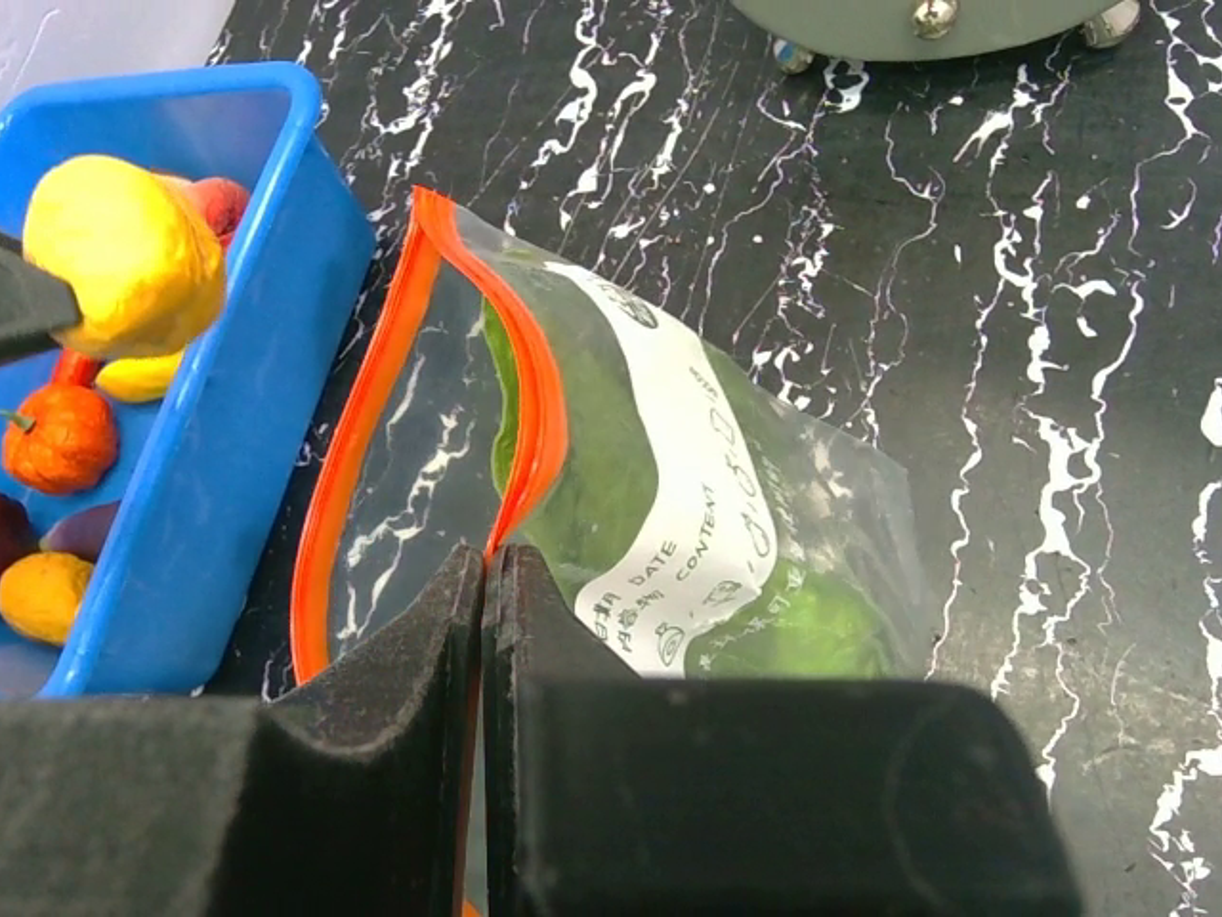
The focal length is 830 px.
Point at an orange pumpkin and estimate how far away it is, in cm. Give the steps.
Position in the image: (63, 425)
Opposite edges: (59, 384), (59, 493)
Size in the image = 493 - 384 = 109 px
Real size ≈ 7.6 cm
Distance = focal length * real size / size in the image = 830 * 7.6 / 109 = 57.9 cm
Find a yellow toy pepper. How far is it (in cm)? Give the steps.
Position in the image: (119, 237)
Opposite edges: (87, 155), (161, 355)
Size in the image = sqrt((161 - 87)^2 + (355 - 155)^2) = 213 px
Real size ≈ 6.1 cm
Distance = focal length * real size / size in the image = 830 * 6.1 / 213 = 23.8 cm
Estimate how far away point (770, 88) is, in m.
0.490
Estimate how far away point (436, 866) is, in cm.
8.6
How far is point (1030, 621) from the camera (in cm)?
34.7
